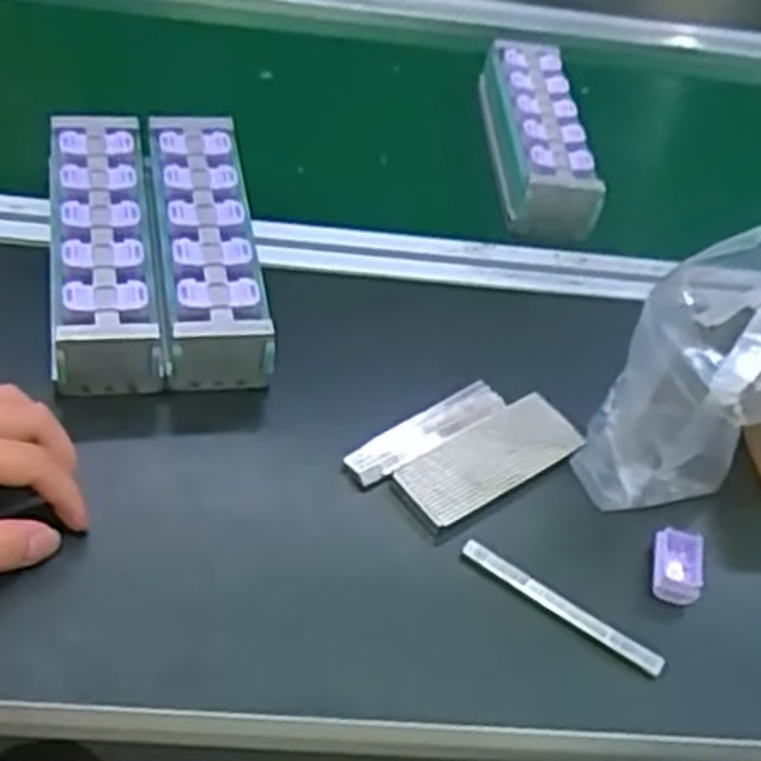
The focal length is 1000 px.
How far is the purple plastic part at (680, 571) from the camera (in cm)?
50.8
